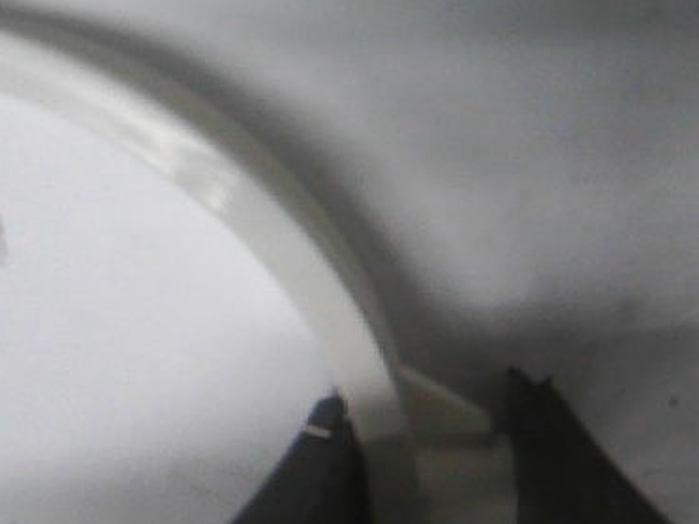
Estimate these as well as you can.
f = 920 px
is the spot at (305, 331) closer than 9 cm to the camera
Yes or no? no
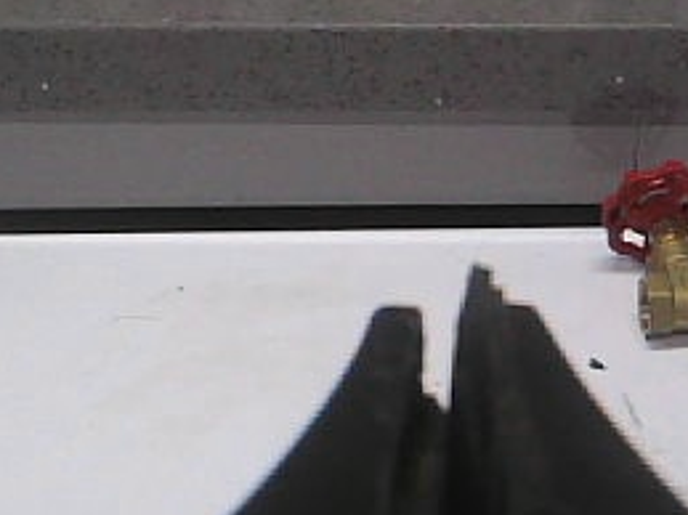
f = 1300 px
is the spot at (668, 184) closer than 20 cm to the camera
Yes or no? no
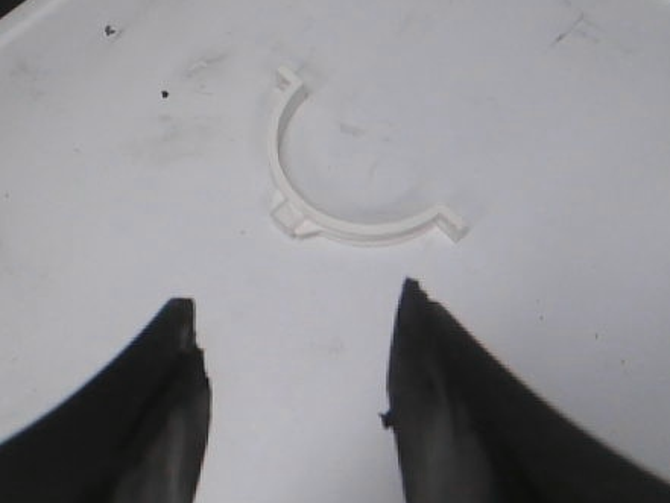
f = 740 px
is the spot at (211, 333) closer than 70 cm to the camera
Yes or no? yes
